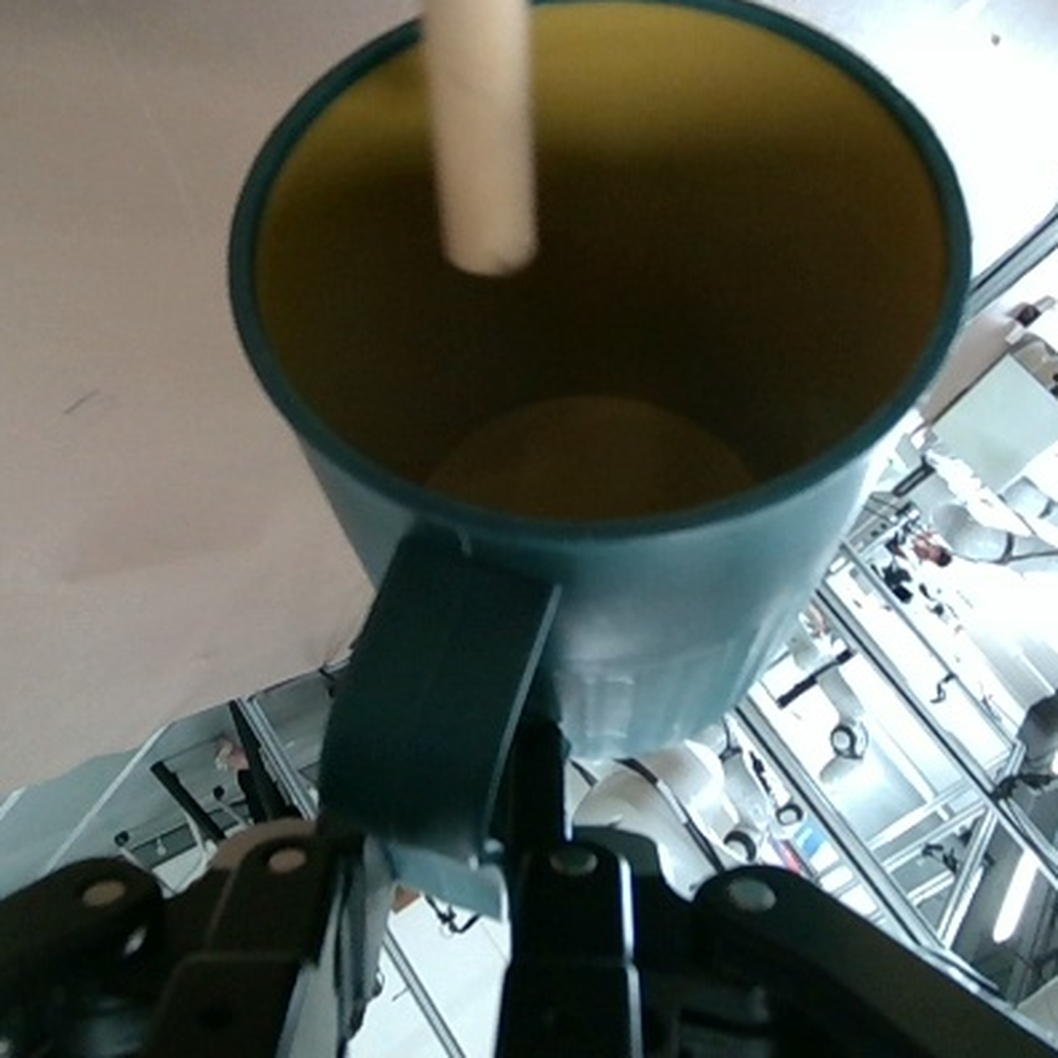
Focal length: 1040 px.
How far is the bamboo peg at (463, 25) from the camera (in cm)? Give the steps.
True size ≈ 1.1 cm
Opposite edges: (424, 27), (531, 24)
Size in the image = √((531 − 424)² + (27 − 24)²) = 107 px
Distance = focal length × true size / size in the image = 1040 × 1.1 / 107 = 10.7 cm
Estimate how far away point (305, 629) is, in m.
1.04
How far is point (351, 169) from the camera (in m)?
0.15
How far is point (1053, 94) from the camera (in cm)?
118.6
